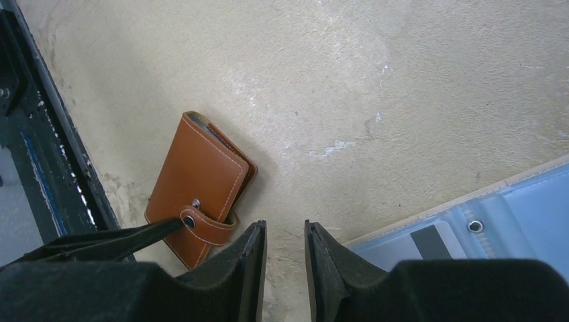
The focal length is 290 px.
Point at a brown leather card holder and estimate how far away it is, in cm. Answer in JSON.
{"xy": [208, 172], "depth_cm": 20.3}
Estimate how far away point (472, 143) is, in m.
0.14
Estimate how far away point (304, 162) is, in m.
0.19
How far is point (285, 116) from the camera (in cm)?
19.6
